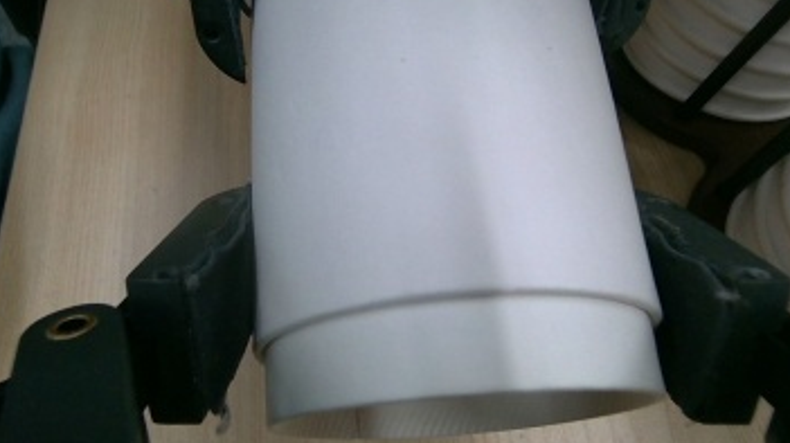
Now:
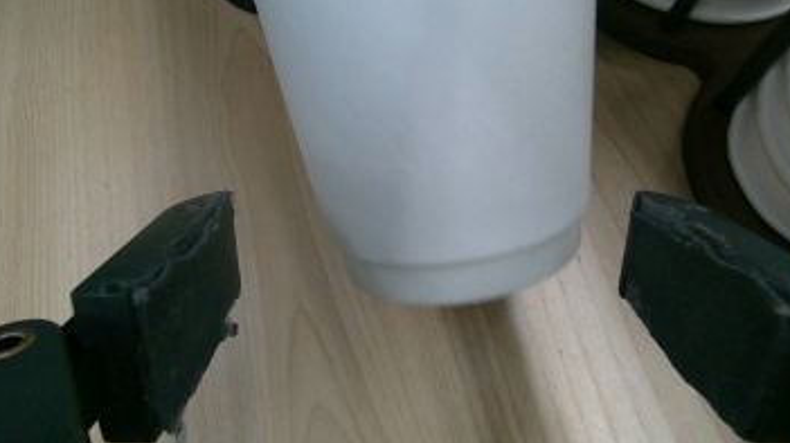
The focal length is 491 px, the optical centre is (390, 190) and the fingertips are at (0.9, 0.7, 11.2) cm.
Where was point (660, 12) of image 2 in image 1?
[677, 102]
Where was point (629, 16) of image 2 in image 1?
[648, 102]
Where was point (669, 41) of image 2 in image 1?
[682, 128]
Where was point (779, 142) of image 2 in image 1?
[770, 235]
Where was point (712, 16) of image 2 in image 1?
[723, 113]
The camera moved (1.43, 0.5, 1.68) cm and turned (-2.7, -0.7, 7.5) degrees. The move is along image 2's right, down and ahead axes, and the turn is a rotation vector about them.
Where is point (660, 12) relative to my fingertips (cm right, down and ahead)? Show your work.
Match in image 1: (677, 102)
Lens distortion: small
With the camera's turn undone = (677, 102) rotated by (2.7, 0.7, -7.5) degrees = (673, 39)
Parallax in y = 39 - 12 = 27 px
Pixels from centre = 39 - 190 = -151 px
Depth = (focal length * move down - pixels from centre * move ahead) / parallax = (491 * 0.5 - (-151) * 1.68) / 27 = (245.5 - (-253.68)) / 27 = 499.18 / 27 = 18.5 cm
Right of the camera ≈ 10.3 cm
Down from the camera ≈ -6.8 cm
Offset = (right, down, depth) - fingertips = (10.3, -6.8, 18.5) - (0.9, 0.7, 11.2) = (9.4, -7.5, 7.3) cm
Between the fingers? no
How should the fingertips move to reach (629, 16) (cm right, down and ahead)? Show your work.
Match in image 1: (648, 102)
Lens distortion: small
With the camera's turn undone = (648, 102) rotated by (2.7, 0.7, -7.5) degrees = (643, 43)
Parallax in y = 43 - 16 = 27 px
Pixels from centre = 43 - 190 = -147 px
Depth = (focal length * move down - pixels from centre * move ahead) / parallax = (491 * 0.5 - (-147) * 1.68) / 27 = (245.5 - (-246.96)) / 27 = 492.46 / 27 = 18.2 cm
Right of the camera = (x - centre x) * depth / focal length = (629 - 390) * 18.2 / 491 = 8.9 cm
Down from the camera = (y - centre y) * depth / focal length = (16 - 190) * 18.2 / 491 = -6.4 cm
Offset = (right, down, depth) - fingertips = (8.9, -6.4, 18.2) - (0.9, 0.7, 11.2) = (8.0, -7.1, 7.0) cm
Between the fingers? no
